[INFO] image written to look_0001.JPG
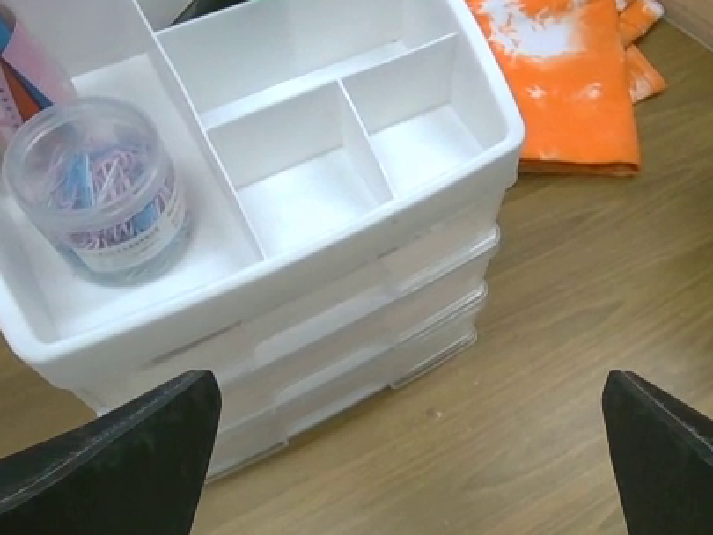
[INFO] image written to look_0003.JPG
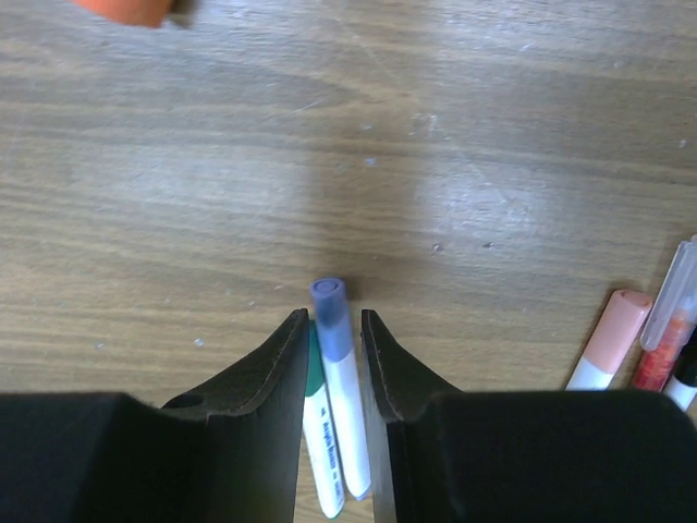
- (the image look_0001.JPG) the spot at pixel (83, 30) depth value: 14 in
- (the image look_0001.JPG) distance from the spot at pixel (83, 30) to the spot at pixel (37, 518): 12 in
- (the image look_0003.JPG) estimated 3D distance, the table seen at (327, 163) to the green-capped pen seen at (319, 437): 5 in
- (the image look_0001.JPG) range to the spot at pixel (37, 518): 3 in
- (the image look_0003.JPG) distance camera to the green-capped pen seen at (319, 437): 7 in
